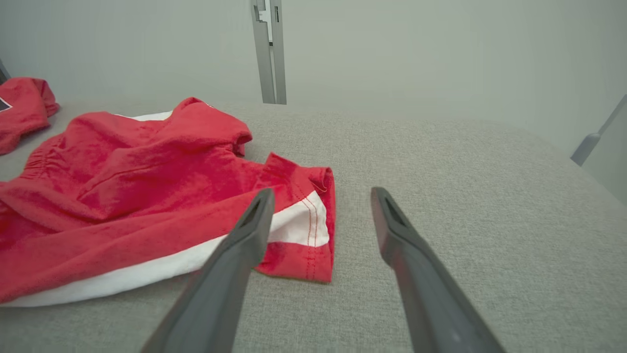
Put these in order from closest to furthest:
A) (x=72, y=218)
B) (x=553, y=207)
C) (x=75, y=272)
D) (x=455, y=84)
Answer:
(x=75, y=272) < (x=72, y=218) < (x=553, y=207) < (x=455, y=84)

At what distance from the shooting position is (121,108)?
41.1 cm

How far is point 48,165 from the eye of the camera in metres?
0.220

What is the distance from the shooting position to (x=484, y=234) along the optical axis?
0.214 meters

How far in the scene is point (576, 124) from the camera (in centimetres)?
66.4

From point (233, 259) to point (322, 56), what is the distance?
26.89 inches

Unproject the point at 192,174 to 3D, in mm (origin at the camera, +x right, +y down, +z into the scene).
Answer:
(-113, -1, 226)

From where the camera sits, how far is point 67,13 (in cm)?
66.2

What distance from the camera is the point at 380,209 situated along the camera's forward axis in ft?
0.315

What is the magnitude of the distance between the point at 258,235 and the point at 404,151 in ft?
0.891

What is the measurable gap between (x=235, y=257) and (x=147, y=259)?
134 millimetres

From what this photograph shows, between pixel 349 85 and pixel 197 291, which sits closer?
pixel 197 291

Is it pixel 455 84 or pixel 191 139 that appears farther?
pixel 455 84

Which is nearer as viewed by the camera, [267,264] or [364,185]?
[267,264]

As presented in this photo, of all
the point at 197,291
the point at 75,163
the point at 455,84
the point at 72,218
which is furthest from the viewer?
the point at 455,84

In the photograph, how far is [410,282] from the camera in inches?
2.74

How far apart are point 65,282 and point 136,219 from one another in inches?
2.25

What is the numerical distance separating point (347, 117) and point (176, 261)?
0.319m

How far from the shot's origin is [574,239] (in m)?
0.213

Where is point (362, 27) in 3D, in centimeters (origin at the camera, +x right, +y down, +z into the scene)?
(12.3, -37.4, 60.3)

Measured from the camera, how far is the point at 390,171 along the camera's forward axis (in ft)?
0.914

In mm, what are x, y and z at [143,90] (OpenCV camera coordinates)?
(-561, -282, 782)

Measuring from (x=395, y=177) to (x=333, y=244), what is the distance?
0.387 ft
